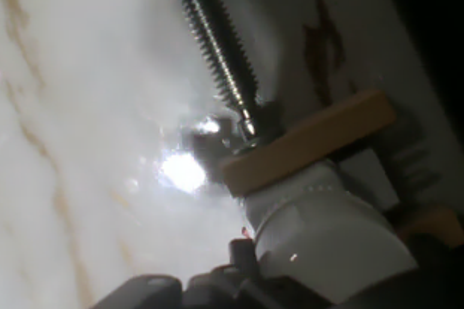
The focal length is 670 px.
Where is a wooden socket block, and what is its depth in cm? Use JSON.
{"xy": [308, 142], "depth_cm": 25.5}
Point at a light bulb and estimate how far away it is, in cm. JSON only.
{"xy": [325, 238], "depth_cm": 19.3}
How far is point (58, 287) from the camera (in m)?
0.313
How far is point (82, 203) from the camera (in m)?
0.311
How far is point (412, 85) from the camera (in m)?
0.303
